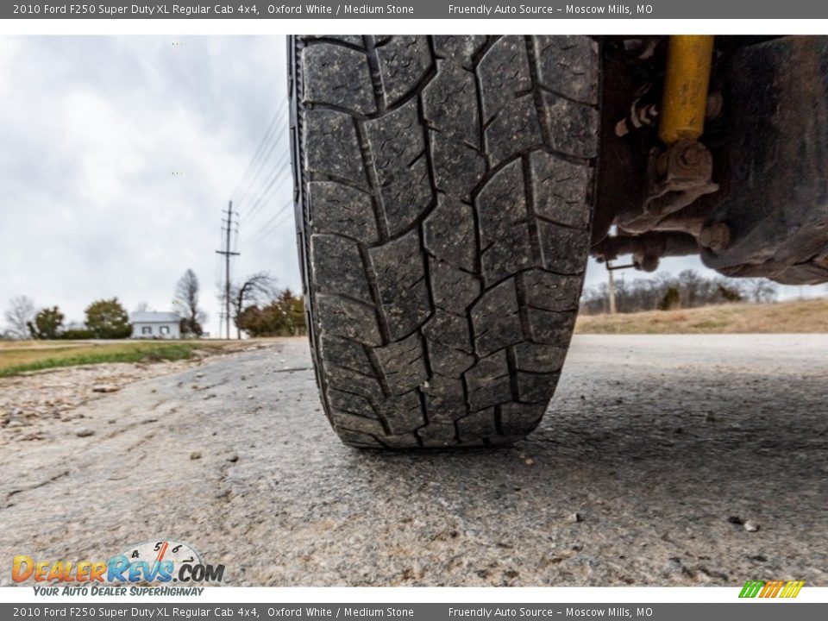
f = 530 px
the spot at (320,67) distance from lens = 47.4 centimetres
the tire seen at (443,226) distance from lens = 49.2 centimetres
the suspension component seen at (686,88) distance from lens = 58.0 centimetres
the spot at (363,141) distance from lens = 47.5 centimetres
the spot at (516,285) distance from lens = 51.6 centimetres
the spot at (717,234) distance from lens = 71.9 centimetres
